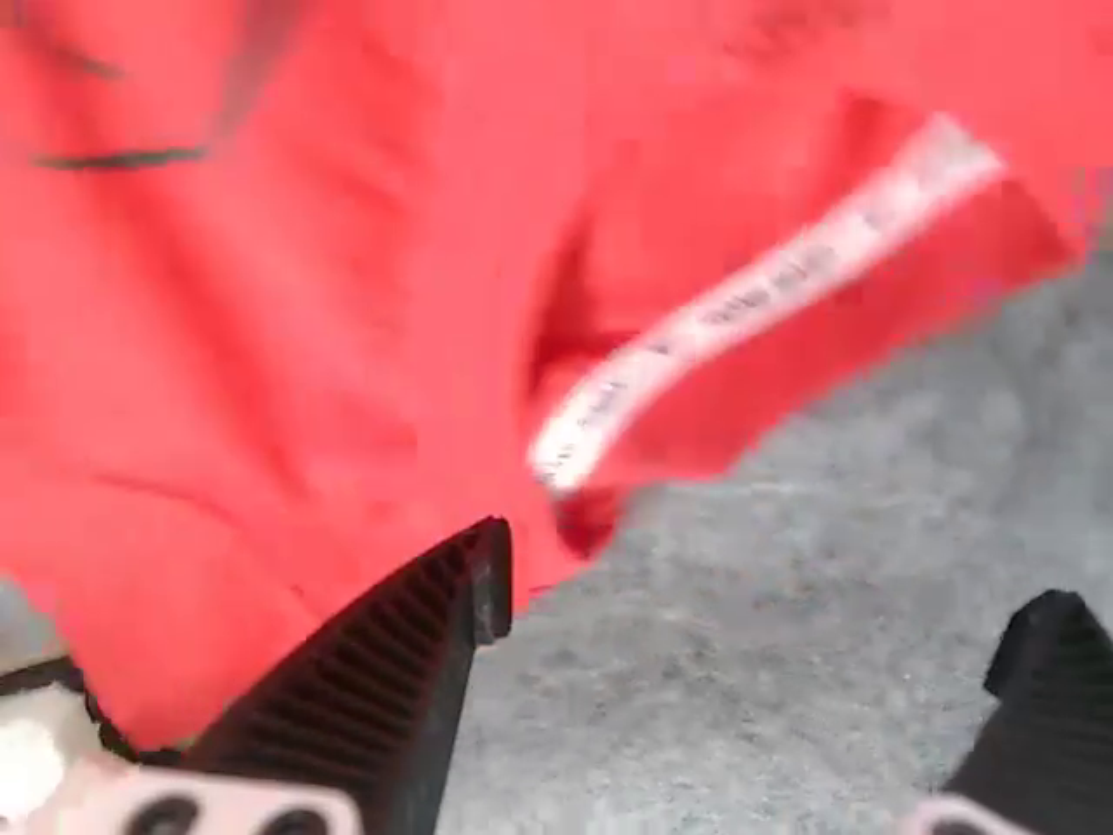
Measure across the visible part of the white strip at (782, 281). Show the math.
Actual size ≈ 10.4 cm
Edge pixels: (532, 467), (974, 141)
Apparent size = √((974 − 532)² + (467 − 141)²) = 549 px
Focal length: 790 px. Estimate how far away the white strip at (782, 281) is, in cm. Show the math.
Distance from the camera = focal length × actual size ÷ apparent size = 790 × 10.4 ÷ 549 = 15.0 cm
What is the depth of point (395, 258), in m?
0.158
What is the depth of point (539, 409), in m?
0.170
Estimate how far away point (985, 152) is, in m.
0.132
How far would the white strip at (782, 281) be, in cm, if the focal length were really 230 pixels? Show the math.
Distance from the camera = focal length × actual size ÷ apparent size = 230 × 10.4 ÷ 549 = 4.4 cm
